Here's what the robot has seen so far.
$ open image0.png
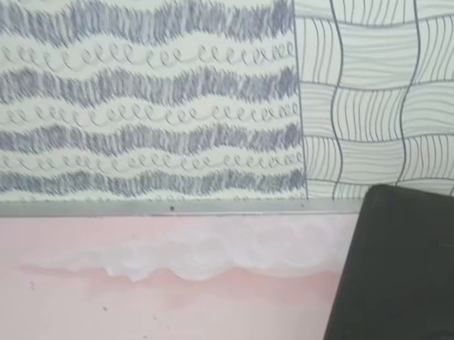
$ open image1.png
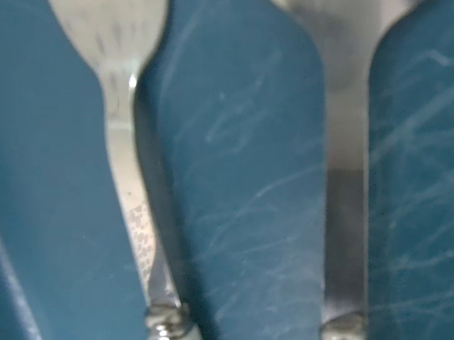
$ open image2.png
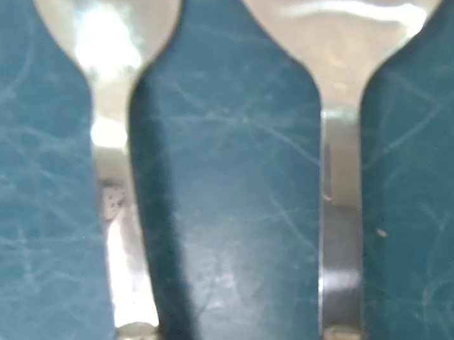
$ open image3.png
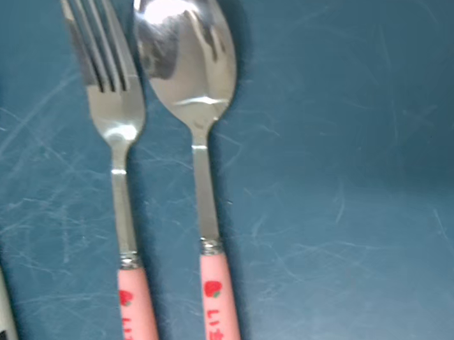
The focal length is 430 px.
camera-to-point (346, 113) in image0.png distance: 41.7 cm
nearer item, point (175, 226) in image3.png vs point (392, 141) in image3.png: point (392, 141) in image3.png
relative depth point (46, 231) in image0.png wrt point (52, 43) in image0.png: 7.2 cm
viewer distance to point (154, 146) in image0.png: 48.2 cm
